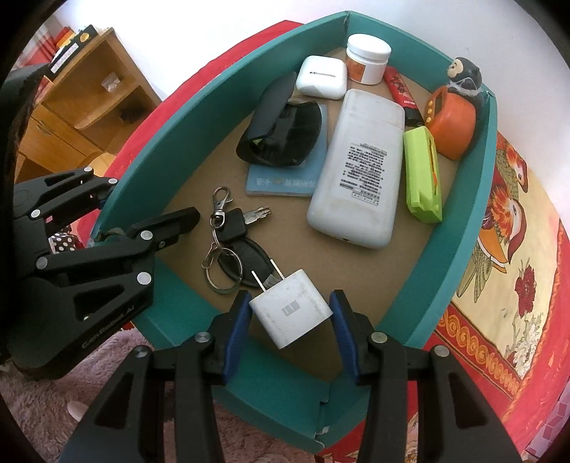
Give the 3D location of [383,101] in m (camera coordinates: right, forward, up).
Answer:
(0.074, 0.134, 0.107)

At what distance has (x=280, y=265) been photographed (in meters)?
0.138

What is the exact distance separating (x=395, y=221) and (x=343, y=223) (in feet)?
0.146

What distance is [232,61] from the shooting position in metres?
0.182

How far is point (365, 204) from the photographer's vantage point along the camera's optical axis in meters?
0.121

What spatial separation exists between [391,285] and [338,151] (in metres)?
0.092

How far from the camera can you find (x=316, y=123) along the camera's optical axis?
0.140 m

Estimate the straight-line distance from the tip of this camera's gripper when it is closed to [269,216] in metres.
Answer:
0.056

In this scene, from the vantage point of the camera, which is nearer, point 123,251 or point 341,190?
point 123,251

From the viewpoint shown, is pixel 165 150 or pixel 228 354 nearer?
pixel 228 354

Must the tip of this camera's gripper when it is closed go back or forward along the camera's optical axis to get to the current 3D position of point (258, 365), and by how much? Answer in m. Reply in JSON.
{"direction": "back", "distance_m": 0.024}

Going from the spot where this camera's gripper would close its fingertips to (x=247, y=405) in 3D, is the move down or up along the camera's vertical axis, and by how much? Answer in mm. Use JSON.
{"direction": "down", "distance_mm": 35}

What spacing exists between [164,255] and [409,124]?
0.735 feet

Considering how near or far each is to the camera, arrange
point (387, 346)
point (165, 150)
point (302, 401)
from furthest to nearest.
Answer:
point (165, 150) > point (302, 401) > point (387, 346)

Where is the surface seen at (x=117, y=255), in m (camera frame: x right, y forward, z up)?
(-0.082, 0.082, -0.008)

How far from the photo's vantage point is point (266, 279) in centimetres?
13.0

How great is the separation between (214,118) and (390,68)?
0.606 ft

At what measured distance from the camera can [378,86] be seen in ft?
0.526

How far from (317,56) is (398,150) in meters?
0.120

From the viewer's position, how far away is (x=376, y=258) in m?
0.133

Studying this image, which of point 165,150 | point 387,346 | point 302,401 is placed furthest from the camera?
point 165,150

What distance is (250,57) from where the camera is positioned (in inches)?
4.62

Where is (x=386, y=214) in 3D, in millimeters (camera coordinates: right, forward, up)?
(58, 120, 15)

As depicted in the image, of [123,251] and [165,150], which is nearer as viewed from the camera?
[123,251]

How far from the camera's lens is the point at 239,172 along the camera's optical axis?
15.3 centimetres

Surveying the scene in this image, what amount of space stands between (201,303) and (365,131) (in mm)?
157

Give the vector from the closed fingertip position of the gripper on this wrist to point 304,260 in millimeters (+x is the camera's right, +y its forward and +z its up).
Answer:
(9, 8, 23)
